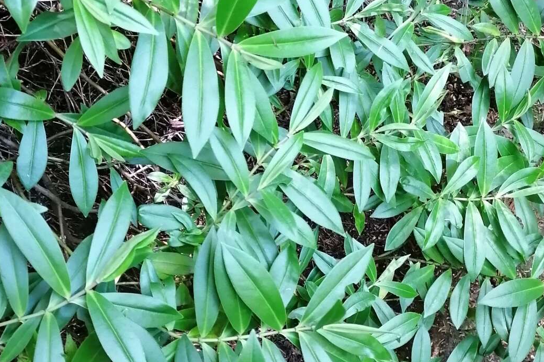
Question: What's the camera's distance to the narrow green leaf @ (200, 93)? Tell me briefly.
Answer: The narrow green leaf @ (200, 93) has a depth from the camera of 0.580m.

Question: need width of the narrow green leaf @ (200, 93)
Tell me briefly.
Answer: Edge to edge, the narrow green leaf @ (200, 93) spans 0.027m.

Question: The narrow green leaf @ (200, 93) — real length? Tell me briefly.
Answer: Along its longest axis, the narrow green leaf @ (200, 93) measures 0.088m.

